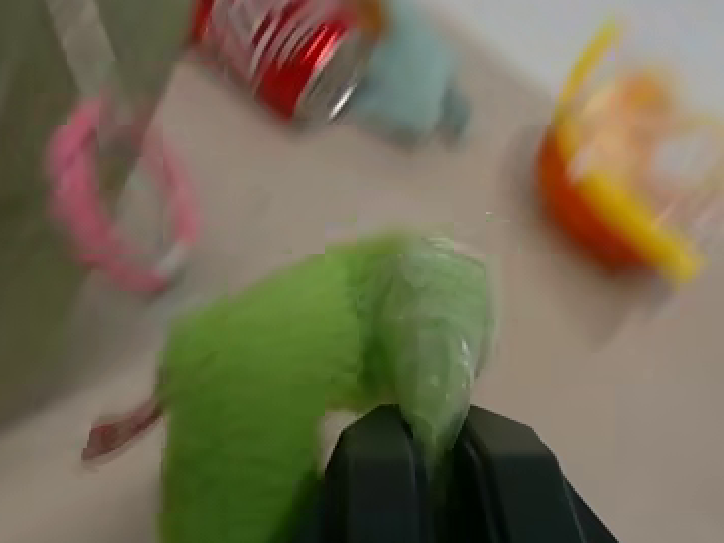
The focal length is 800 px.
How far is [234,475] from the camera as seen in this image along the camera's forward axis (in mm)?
97

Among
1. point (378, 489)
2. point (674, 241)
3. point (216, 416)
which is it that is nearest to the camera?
point (378, 489)

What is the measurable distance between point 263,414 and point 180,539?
19 millimetres

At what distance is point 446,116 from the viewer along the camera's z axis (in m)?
0.498

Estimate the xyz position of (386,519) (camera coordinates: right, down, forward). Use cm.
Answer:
(0.2, 2.2, 6.8)

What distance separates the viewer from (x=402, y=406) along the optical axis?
9.3cm

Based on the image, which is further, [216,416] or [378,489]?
[216,416]

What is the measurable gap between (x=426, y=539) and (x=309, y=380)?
3.7 centimetres

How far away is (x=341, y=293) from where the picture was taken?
11.0 cm

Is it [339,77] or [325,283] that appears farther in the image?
[339,77]

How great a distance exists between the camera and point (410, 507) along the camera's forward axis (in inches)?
2.74

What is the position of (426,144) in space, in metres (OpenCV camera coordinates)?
(0.037, -0.072, 0.467)

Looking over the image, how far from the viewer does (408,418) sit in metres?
0.090

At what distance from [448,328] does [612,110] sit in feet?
1.232

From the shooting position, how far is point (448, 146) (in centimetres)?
48.0

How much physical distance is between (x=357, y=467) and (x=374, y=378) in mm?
25

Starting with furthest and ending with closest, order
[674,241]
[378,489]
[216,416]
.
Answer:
[674,241] > [216,416] > [378,489]

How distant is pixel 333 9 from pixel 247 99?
2.35 inches

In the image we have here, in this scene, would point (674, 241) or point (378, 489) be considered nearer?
point (378, 489)

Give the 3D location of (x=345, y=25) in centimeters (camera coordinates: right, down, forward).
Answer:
(-0.7, -11.6, 39.2)

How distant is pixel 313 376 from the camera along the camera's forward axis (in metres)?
0.101

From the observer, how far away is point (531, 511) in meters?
0.070

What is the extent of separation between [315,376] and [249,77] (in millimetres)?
294
